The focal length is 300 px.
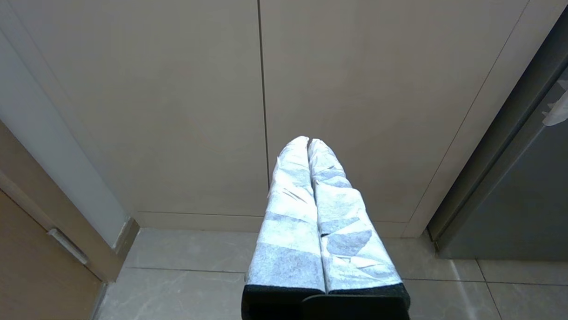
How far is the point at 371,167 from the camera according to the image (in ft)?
2.700

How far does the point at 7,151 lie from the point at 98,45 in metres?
0.264

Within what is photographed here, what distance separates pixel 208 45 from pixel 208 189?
0.461m

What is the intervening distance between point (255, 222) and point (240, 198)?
144 millimetres

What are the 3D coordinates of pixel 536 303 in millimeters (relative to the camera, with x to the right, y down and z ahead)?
(780, 444, 937)

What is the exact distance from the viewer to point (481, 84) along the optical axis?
2.069 ft

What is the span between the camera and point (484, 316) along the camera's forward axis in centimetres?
89.3

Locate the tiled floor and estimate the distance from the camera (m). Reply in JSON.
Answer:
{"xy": [192, 283], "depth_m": 0.944}

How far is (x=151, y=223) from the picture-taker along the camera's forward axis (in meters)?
1.072

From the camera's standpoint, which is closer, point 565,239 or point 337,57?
point 337,57

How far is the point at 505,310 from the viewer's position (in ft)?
3.011

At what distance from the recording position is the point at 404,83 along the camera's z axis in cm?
63.2

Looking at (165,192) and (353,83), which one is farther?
(165,192)

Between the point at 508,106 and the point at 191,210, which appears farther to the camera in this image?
the point at 191,210

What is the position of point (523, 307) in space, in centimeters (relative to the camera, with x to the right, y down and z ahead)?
(73.3, 45.2, 92.7)

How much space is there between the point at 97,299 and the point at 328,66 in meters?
0.912

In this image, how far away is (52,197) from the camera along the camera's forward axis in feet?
2.250

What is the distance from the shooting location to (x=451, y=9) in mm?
524
